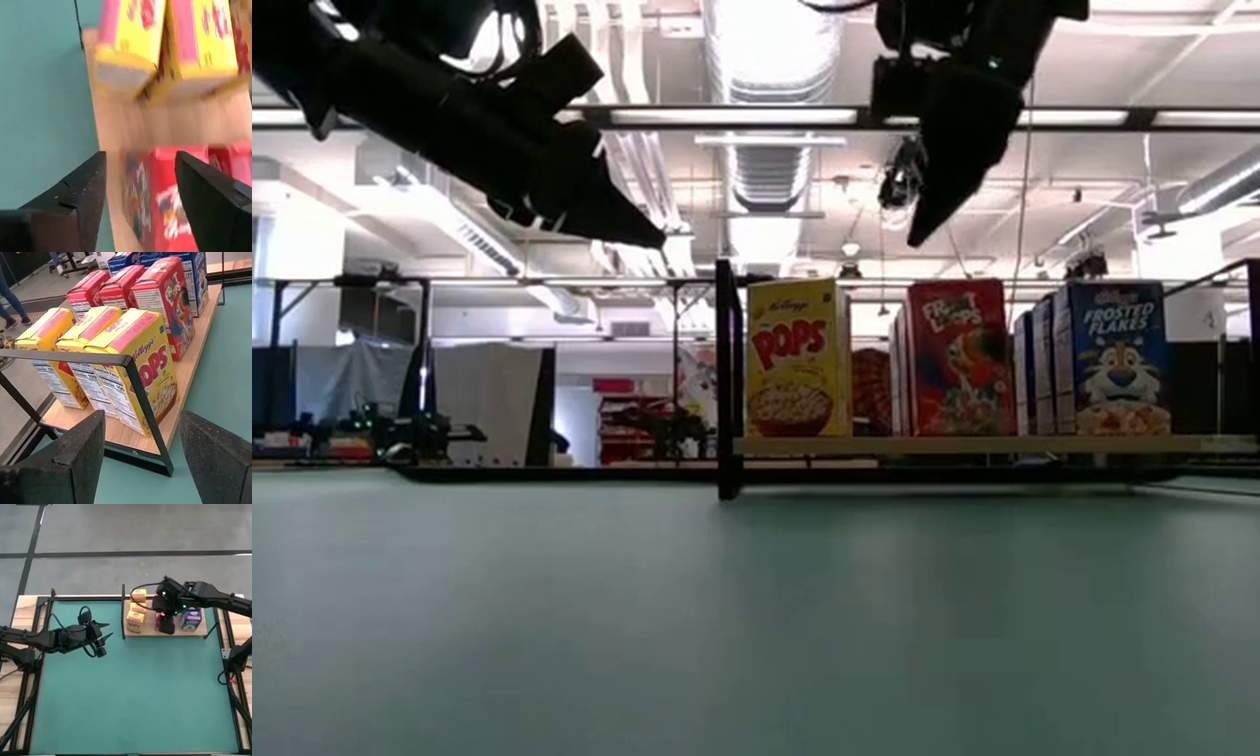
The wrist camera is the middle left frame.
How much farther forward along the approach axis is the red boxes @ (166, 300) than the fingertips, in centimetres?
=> 20.1 centimetres
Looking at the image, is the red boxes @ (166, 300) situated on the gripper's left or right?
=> right
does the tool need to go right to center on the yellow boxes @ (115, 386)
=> no
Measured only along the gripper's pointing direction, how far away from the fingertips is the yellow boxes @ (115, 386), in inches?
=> 4.1 inches
